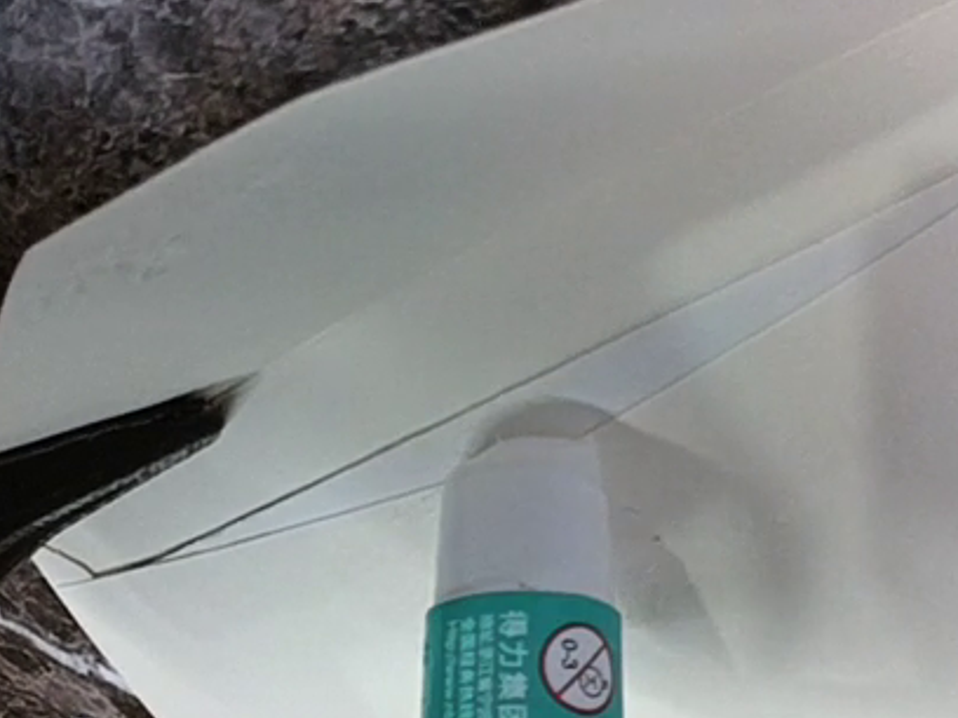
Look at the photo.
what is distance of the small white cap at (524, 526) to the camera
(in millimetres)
88 millimetres

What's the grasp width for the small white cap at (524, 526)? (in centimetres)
2 centimetres

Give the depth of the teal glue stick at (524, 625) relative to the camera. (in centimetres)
8 centimetres

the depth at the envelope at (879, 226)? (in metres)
0.09 metres

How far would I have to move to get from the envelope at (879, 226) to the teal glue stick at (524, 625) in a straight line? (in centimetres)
6 centimetres

